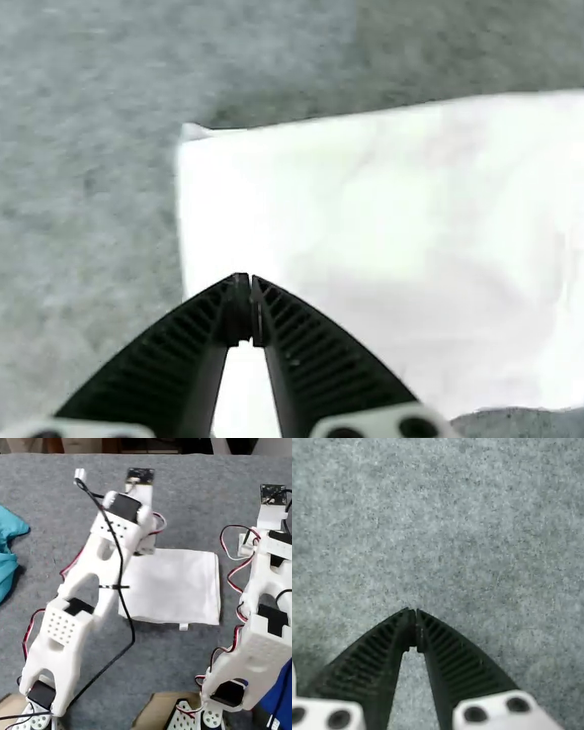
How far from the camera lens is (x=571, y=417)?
0.763 feet

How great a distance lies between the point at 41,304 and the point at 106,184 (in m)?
0.07

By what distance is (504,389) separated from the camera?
0.23 m

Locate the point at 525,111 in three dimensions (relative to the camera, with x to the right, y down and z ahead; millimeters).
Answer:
(95, -44, 193)

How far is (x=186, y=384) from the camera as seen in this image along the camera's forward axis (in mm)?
88

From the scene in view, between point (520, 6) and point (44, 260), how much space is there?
0.743 ft

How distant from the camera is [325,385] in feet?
0.29

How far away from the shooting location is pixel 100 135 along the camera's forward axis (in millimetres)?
189

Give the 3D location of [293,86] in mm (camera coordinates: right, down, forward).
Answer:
(1, -55, 190)

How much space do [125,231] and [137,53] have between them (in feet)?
0.25

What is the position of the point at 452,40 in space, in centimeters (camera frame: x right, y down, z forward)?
(6.5, -7.3, 19.0)

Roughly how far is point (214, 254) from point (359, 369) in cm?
12.1

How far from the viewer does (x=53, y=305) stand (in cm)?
20.6

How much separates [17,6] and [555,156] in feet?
0.73

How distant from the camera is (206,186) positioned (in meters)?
0.20

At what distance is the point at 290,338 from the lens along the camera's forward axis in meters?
0.10

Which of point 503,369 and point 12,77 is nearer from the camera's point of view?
point 12,77

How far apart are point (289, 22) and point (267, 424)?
0.18 metres

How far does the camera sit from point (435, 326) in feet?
0.70
